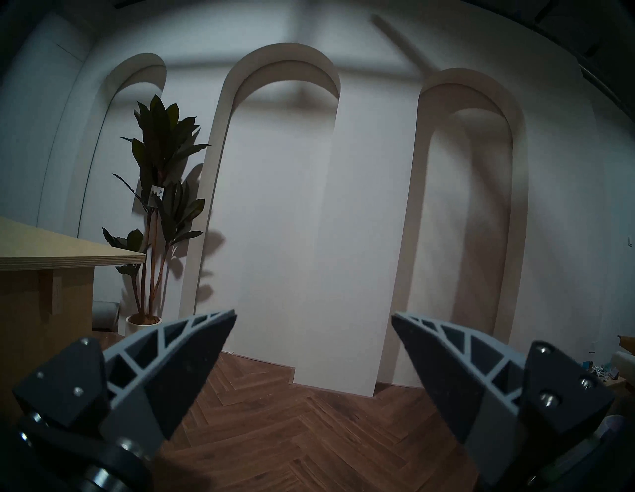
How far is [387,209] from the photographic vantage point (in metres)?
1.397

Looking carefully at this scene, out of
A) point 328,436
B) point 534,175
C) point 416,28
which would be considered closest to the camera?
point 328,436

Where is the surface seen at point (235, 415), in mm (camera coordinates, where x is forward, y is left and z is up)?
(1020, 363, -778)

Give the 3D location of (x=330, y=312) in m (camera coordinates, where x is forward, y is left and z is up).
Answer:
(1.402, -0.095, -0.385)

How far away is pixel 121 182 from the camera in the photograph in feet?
5.768

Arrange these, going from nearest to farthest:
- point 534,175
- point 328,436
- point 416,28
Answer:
point 328,436, point 534,175, point 416,28

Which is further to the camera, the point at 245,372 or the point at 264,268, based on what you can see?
the point at 264,268

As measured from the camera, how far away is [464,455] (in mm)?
871

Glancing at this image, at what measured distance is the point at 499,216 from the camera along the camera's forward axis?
5.010 feet

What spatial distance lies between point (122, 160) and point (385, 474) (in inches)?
103.54

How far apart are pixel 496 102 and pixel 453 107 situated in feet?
1.194

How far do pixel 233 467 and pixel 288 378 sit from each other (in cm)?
72.5

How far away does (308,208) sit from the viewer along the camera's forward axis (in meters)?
1.627

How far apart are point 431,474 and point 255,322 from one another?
1.289 metres

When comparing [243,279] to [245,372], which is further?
[243,279]

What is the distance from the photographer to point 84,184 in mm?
1763

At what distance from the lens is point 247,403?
1135 mm

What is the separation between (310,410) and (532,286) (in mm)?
1511

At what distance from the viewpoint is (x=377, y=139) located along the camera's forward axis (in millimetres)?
1417

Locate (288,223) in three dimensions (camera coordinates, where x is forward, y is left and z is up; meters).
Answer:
(1.638, 0.176, 0.152)

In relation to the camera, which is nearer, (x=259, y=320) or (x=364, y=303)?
(x=364, y=303)

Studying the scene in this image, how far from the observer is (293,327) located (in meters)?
1.612

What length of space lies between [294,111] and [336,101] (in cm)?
31.0
